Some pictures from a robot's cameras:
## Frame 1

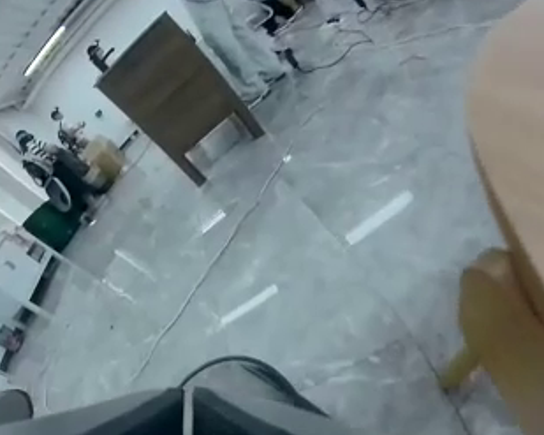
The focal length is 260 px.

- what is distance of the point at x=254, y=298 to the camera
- 2.4 ft
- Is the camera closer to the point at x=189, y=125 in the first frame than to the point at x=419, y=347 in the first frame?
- no
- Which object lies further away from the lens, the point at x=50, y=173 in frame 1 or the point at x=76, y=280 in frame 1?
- the point at x=50, y=173 in frame 1
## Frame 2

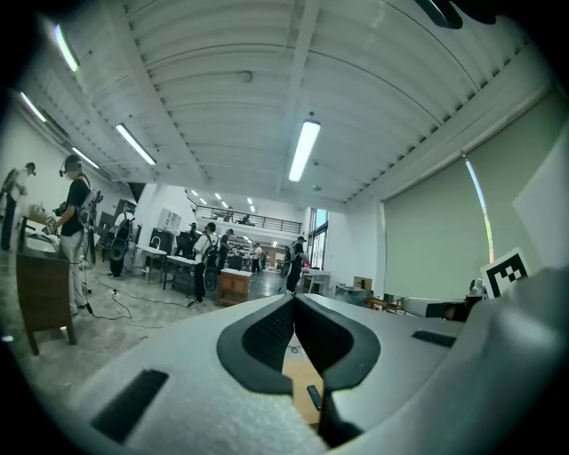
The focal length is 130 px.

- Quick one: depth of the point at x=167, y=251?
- 9.4 ft
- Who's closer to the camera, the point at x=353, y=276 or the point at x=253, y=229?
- the point at x=353, y=276
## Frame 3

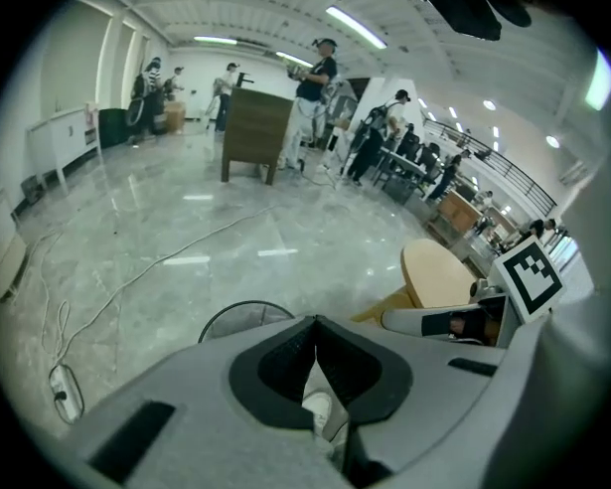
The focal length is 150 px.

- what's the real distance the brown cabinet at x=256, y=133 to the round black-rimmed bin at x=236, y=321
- 4.0 ft
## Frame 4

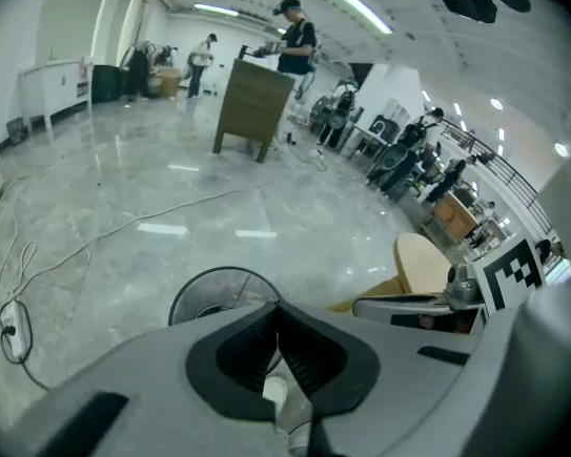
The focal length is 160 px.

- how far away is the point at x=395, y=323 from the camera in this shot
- 0.4 ft
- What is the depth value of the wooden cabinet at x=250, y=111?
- 3.3 ft
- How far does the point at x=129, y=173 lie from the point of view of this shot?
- 2.1 ft
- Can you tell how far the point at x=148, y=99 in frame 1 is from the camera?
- 3.6 ft
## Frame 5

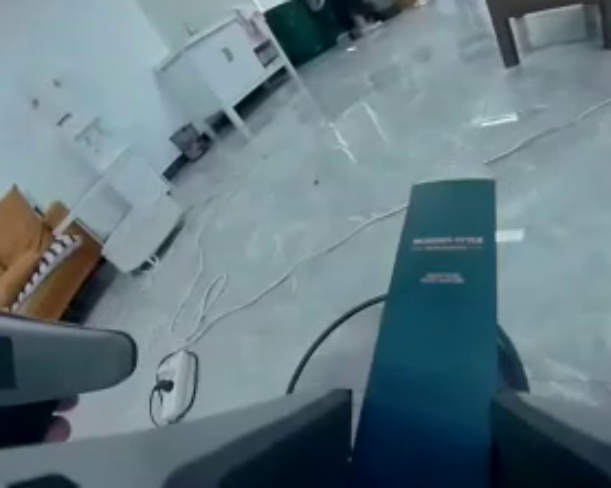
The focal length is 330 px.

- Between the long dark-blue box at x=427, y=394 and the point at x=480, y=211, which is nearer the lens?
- the long dark-blue box at x=427, y=394
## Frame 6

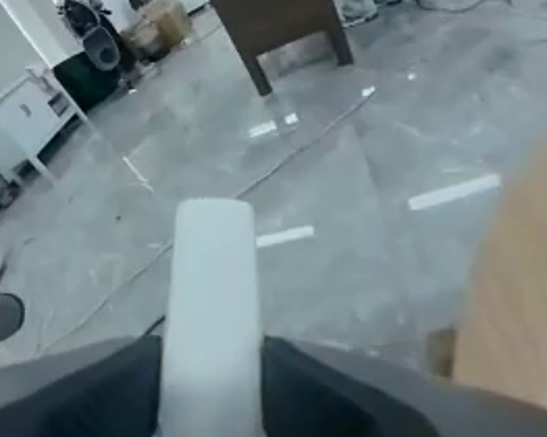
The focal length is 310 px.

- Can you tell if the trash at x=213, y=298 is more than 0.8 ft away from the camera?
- no
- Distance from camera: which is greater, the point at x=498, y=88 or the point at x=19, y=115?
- the point at x=19, y=115
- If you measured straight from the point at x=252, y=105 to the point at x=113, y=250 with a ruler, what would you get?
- 2.9 ft
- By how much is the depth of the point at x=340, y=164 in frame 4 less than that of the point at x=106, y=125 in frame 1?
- 7.1 ft
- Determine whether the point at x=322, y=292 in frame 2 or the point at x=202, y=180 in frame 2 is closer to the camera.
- the point at x=202, y=180 in frame 2
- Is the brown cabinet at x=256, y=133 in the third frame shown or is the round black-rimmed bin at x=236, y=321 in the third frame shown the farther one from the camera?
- the brown cabinet
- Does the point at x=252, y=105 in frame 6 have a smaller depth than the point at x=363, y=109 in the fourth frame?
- yes
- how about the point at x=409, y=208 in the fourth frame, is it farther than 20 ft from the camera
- no
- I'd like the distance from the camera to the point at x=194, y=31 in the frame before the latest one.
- 9.3 ft
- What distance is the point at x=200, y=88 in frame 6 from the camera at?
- 6.0 ft
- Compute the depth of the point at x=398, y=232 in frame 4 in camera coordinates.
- 5.4 ft
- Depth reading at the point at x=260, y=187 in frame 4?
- 3.5 ft
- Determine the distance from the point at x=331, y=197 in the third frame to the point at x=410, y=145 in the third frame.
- 9.4 ft
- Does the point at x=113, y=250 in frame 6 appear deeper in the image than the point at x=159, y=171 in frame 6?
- no
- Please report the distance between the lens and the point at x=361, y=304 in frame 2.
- 6.3 ft
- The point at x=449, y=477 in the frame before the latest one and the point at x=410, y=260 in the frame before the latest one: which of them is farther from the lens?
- the point at x=410, y=260 in the frame before the latest one
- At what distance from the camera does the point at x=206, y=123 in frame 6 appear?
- 4.8 ft
